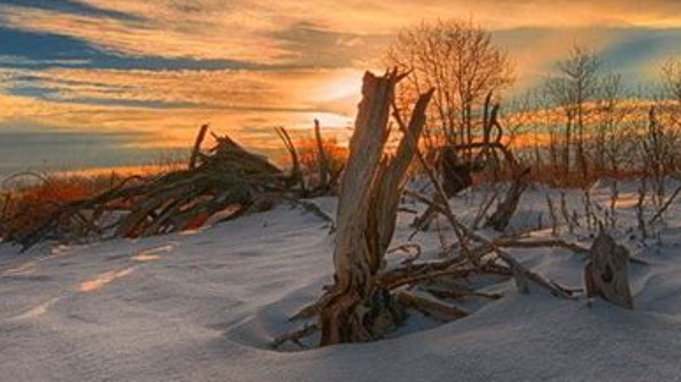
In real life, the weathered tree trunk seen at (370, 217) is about 115 centimetres long.
